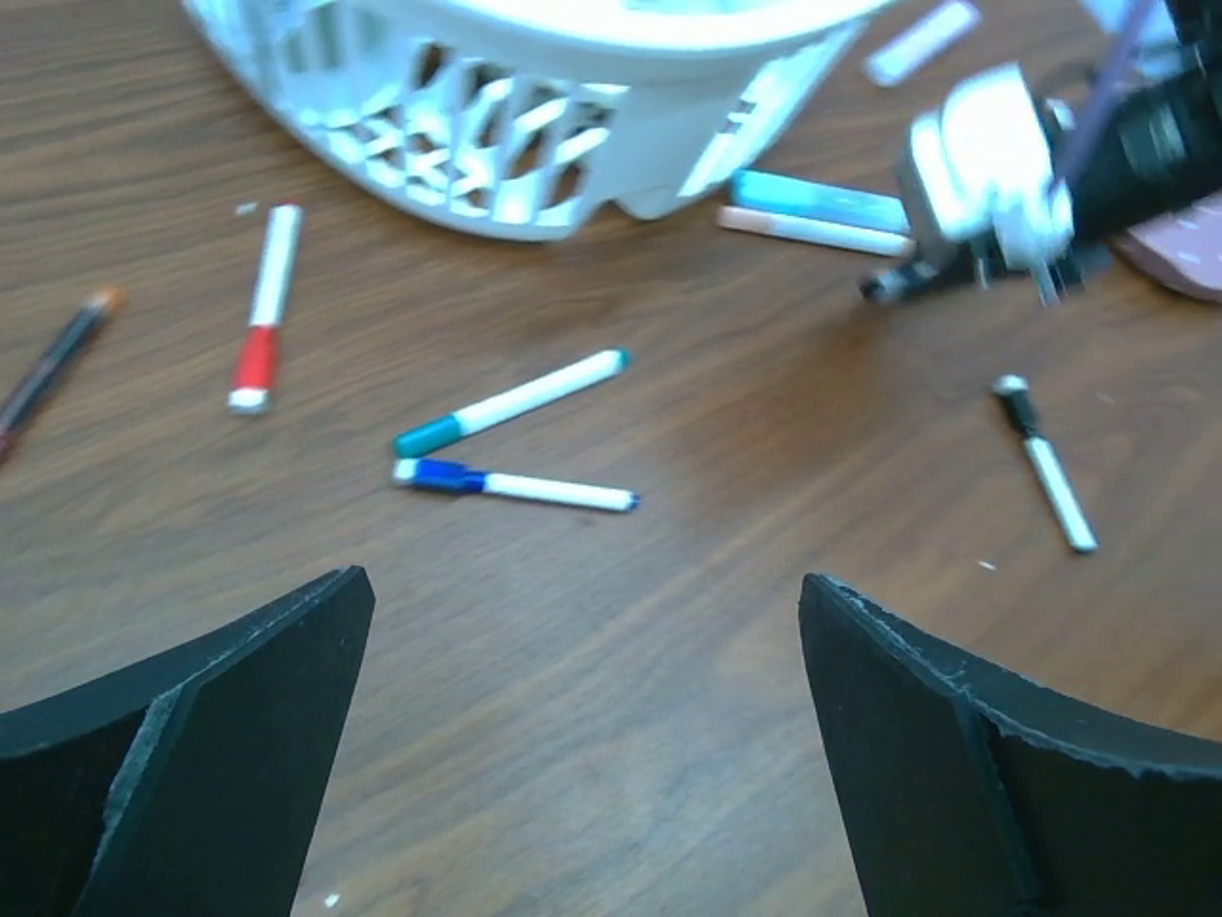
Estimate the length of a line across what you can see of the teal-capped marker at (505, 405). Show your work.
Physical span ≈ 12.3 cm
Edges: (396, 451), (627, 355)
Span in pixels = √((627 − 396)² + (451 − 355)²) = 250 px
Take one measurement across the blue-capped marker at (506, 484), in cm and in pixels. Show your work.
Physical span ≈ 11.2 cm
Edges: (394, 470), (638, 502)
Span in pixels = √((638 − 394)² + (502 − 470)²) = 246 px
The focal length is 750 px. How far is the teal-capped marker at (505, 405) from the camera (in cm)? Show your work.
Depth = focal length × physical span / span in pixels = 750 × 12.3 / 250 = 36.9 cm
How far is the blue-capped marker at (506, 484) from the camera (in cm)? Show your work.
Depth = focal length × physical span / span in pixels = 750 × 11.2 / 246 = 34.1 cm
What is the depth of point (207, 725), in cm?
8.9
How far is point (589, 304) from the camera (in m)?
0.40
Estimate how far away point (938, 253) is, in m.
0.28
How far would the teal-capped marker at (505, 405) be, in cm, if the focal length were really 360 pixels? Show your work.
Depth = focal length × physical span / span in pixels = 360 × 12.3 / 250 = 17.7 cm
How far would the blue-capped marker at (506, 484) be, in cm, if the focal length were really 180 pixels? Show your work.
Depth = focal length × physical span / span in pixels = 180 × 11.2 / 246 = 8.2 cm
